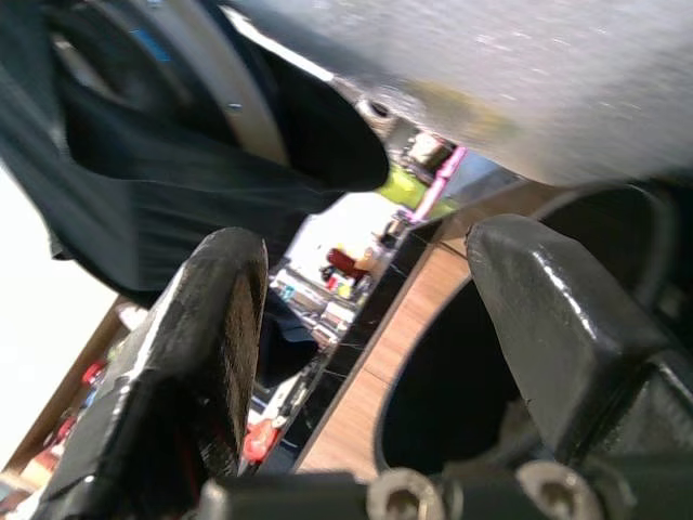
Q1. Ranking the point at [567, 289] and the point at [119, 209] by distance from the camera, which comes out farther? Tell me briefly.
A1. the point at [119, 209]

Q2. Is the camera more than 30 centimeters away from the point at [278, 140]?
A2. yes

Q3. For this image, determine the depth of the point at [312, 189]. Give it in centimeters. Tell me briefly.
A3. The camera is 34.5 centimeters from the point at [312, 189].

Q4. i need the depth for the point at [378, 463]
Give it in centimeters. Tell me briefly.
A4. Estimated at 40.9 centimeters.

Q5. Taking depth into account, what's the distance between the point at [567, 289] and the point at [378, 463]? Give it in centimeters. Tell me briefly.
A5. Looks like 39.5 centimeters.

